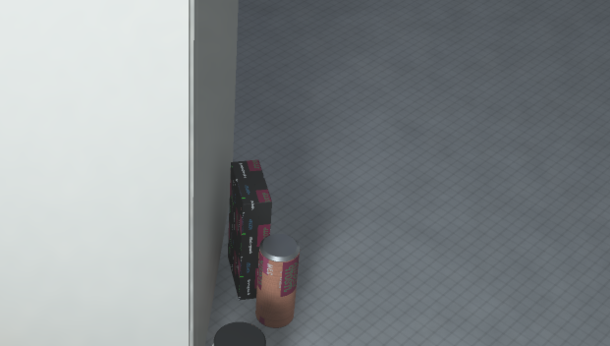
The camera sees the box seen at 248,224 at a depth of 136 cm.
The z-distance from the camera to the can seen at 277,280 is 135 cm.
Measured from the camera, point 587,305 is 149 cm away.
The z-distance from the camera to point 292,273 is 135 cm.
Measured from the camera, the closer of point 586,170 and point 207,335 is point 207,335.
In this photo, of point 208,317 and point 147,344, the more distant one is point 208,317.
